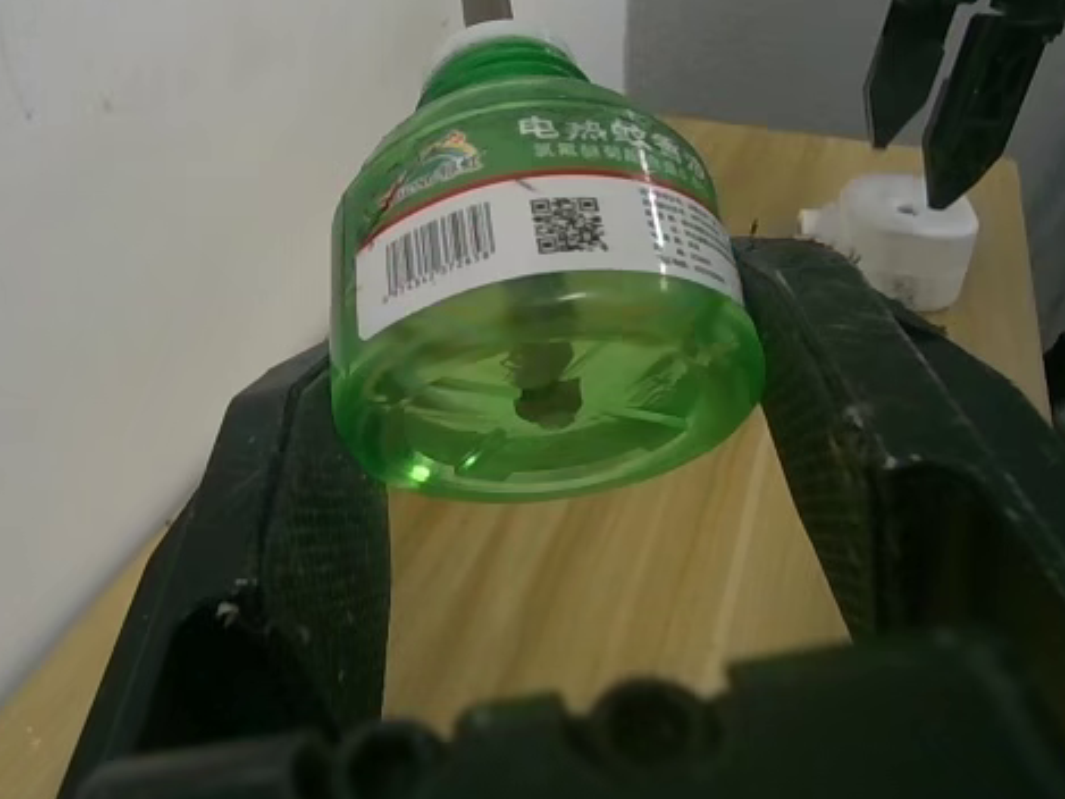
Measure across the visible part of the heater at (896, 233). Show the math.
Real size ≈ 6.3 cm
Edge pixels: (834, 202), (968, 269)
Size in the image = sqrt((968 - 834)^2 + (269 - 202)^2) = 150 px
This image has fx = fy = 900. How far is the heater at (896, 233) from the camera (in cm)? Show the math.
Depth = focal length * real size / size in the image = 900 * 6.3 / 150 = 37.8 cm
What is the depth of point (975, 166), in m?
0.344
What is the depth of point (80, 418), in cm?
31.7
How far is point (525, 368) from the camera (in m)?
0.081
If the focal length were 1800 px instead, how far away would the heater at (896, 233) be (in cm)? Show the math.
Depth = focal length * real size / size in the image = 1800 * 6.3 / 150 = 75.6 cm
